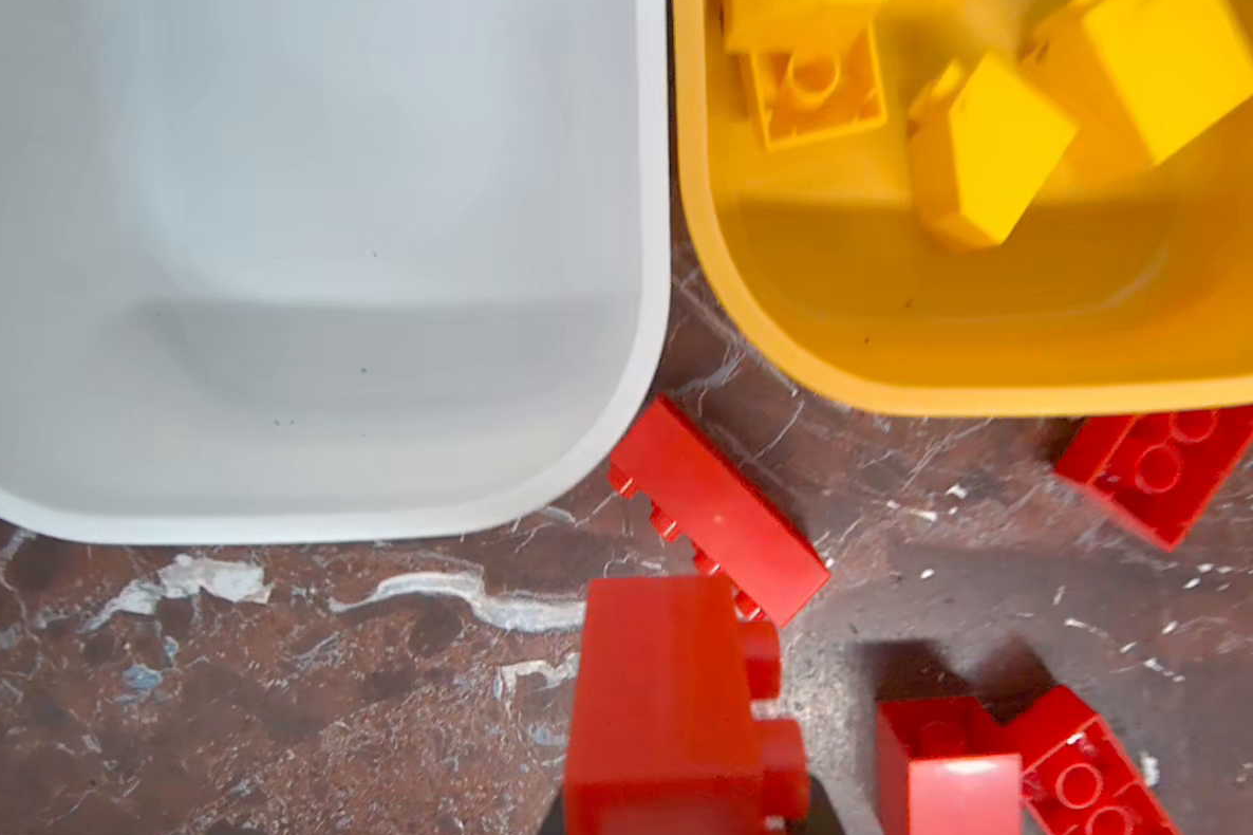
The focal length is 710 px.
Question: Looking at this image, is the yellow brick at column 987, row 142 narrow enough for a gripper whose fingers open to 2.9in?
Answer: yes

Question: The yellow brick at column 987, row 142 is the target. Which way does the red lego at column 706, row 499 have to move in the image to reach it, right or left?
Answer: right

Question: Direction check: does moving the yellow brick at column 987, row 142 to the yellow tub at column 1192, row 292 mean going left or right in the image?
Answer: right

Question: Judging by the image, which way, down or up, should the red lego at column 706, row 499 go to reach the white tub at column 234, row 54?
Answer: up

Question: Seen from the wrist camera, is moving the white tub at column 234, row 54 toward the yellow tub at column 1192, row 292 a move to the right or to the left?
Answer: right

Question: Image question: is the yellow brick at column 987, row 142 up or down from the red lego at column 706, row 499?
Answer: up

